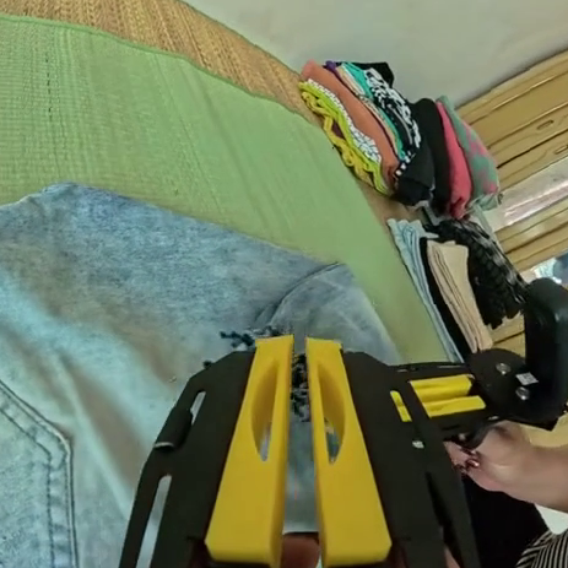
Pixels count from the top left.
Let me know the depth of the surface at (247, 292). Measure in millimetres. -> 348
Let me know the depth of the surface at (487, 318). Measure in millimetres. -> 1107
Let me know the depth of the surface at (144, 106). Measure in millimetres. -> 403
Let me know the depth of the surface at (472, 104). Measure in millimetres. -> 1407
